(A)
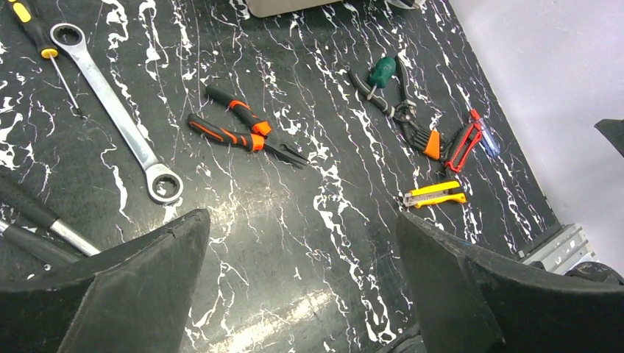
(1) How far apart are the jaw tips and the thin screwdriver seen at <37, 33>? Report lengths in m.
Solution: 0.381 metres
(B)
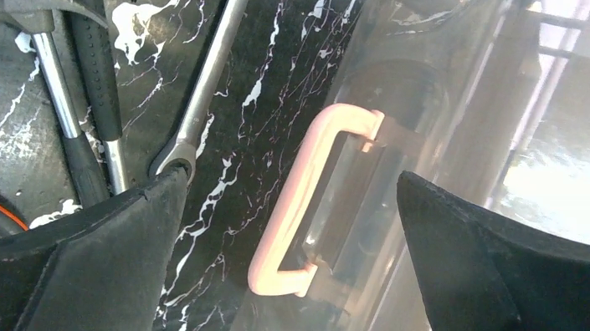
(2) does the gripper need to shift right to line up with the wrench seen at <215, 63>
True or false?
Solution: false
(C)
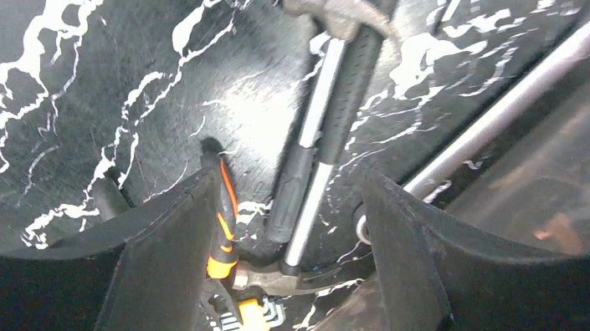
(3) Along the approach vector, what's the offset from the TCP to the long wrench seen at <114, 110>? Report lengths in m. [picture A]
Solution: 0.199 metres
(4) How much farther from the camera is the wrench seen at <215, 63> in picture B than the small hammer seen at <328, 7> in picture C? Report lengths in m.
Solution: 0.108 metres
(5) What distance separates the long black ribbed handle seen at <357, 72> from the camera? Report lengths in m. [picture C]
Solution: 0.192 metres
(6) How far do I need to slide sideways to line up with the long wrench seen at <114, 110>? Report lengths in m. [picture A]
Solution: left: 0.209 metres
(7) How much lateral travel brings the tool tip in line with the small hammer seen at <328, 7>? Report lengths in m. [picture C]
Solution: right: 0.018 metres
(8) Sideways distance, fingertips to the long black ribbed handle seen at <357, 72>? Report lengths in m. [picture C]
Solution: right: 0.035 metres
